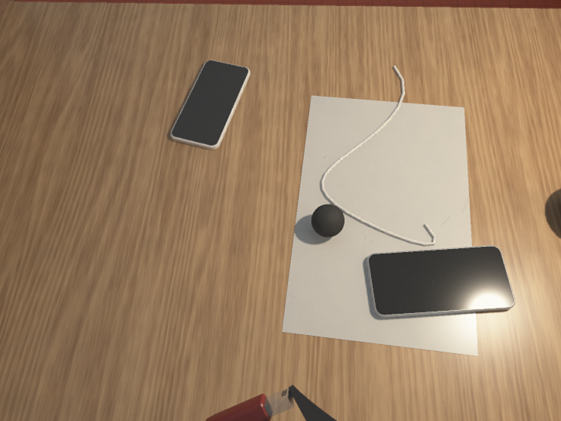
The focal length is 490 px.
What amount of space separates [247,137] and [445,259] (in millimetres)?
299

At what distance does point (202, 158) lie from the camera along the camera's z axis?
25.93 inches

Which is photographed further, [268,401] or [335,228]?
[335,228]

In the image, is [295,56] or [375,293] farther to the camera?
[295,56]

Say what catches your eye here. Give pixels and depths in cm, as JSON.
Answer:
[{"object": "phone", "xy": [210, 105], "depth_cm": 68.8}, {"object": "plug", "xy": [249, 413], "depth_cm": 28.3}, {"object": "ball", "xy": [327, 220], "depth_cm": 56.9}]

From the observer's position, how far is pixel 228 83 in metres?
0.706

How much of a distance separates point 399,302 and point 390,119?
10.13 inches

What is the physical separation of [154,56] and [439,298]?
53.1 cm

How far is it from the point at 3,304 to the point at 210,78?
0.399m

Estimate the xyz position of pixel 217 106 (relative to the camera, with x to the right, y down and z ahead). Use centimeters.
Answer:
(-8.8, -14.5, 68.7)

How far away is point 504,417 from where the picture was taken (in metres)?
0.505

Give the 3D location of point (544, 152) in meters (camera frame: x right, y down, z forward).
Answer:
(0.346, -0.076, 0.647)

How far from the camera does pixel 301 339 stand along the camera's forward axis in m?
0.547

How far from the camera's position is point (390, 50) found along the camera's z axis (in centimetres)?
73.6

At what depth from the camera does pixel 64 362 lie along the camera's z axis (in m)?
0.542

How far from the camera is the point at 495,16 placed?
76.1cm

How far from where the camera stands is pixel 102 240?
608 millimetres

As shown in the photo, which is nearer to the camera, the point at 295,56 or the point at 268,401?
the point at 268,401
